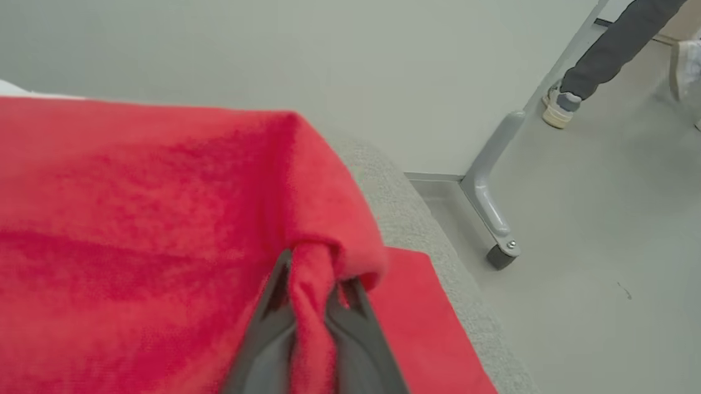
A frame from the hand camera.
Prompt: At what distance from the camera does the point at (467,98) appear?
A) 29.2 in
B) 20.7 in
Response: A) 29.2 in

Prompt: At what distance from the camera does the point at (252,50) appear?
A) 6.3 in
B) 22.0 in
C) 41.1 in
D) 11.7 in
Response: B) 22.0 in

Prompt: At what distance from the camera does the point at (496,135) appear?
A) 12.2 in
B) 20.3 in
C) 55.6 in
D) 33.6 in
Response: D) 33.6 in

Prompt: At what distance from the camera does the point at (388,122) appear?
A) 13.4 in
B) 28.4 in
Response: B) 28.4 in

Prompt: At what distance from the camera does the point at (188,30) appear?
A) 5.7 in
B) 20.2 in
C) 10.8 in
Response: B) 20.2 in

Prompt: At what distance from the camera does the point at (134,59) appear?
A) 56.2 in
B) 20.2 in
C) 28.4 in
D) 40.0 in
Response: B) 20.2 in

